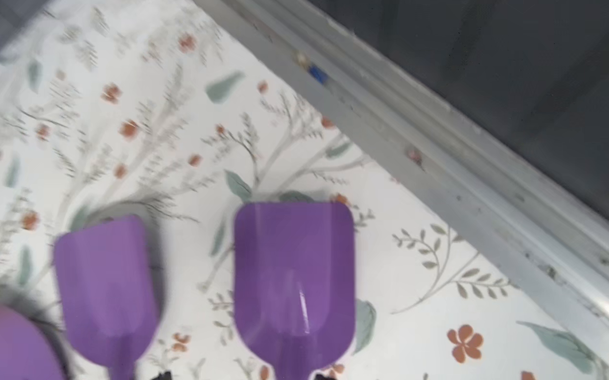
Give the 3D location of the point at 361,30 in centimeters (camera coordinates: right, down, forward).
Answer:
(4.1, -11.7, 27.7)

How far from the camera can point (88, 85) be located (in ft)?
0.855

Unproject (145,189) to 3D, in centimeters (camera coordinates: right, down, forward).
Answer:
(-12.0, 0.0, 22.6)

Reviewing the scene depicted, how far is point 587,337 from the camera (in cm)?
18.0

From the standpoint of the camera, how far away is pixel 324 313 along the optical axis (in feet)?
0.600

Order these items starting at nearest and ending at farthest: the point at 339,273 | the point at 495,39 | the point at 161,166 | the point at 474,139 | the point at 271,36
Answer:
1. the point at 339,273
2. the point at 495,39
3. the point at 161,166
4. the point at 474,139
5. the point at 271,36

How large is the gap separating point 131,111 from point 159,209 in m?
0.085

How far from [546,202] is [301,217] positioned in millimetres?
153

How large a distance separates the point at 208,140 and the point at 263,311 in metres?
0.121

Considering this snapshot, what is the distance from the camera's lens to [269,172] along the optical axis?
221 mm

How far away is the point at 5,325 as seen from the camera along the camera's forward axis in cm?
18.8

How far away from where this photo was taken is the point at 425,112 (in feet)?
0.843

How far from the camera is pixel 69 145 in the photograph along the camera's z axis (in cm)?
24.5

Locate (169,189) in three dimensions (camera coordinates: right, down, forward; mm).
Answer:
(-100, 0, 224)

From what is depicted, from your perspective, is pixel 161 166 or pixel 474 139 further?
pixel 474 139

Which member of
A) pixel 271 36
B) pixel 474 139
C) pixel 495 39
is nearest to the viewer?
pixel 495 39

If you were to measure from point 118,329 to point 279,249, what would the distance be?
12.0 cm

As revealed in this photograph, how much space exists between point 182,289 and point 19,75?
0.866 ft

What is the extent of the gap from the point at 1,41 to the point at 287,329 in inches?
15.22

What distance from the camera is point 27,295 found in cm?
21.1

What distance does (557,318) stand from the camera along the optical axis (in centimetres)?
18.4

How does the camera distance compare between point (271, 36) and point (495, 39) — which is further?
point (271, 36)

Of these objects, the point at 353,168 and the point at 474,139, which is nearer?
the point at 353,168
